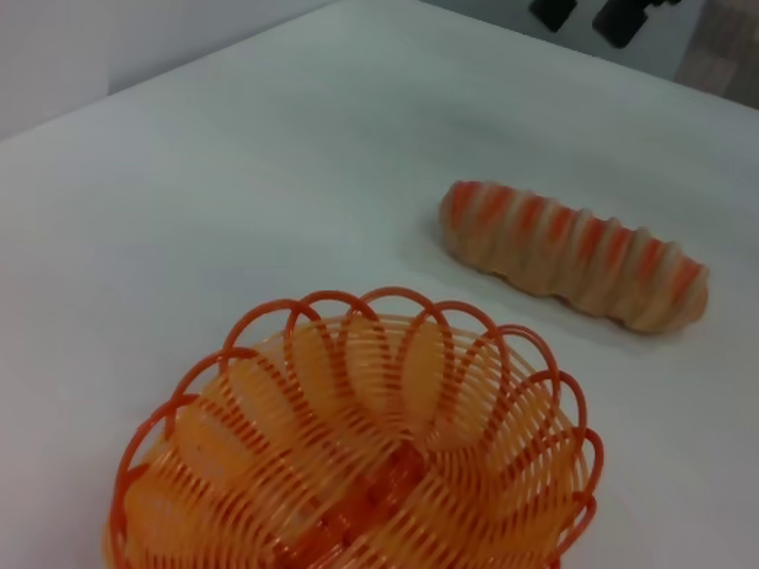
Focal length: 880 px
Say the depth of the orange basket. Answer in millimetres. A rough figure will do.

The camera is 329 mm from the orange basket.

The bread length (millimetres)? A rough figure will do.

Roughly 136 mm.

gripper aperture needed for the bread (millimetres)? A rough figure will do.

Approximately 46 mm.

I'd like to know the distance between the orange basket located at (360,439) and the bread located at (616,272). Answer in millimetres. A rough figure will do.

Looks like 170 mm.

